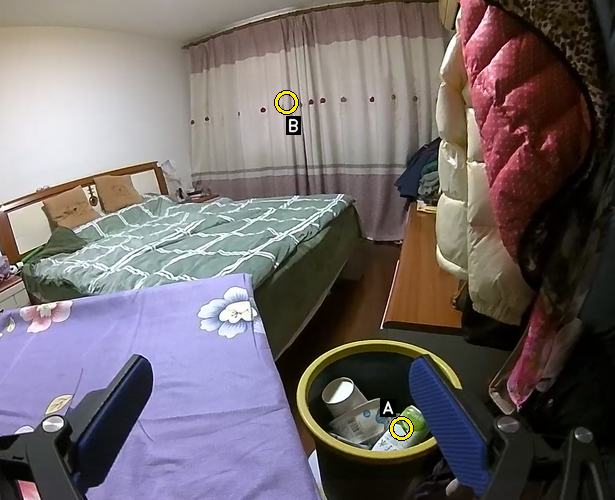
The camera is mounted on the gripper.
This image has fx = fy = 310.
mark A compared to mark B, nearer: mark A
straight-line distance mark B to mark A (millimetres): 3232
